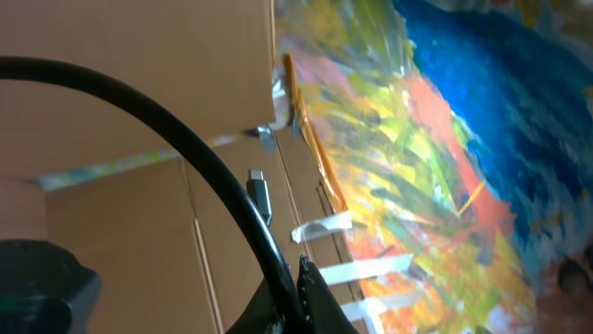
### Figure out whether the surface at (190, 19) or the surface at (575, 90) is nearer the camera.
(A) the surface at (190, 19) (B) the surface at (575, 90)
(A)

### Figure out whether the surface at (60, 103) or the surface at (550, 100) is nearer the camera.
(A) the surface at (550, 100) (B) the surface at (60, 103)
(B)

### Figure out whether the surface at (342, 276) or the surface at (556, 49) is nearer the camera.
(A) the surface at (342, 276) (B) the surface at (556, 49)
(A)

### how far away is the surface at (447, 40) from the camera in this shot
(A) 59.4 cm (B) 111.5 cm
(B)

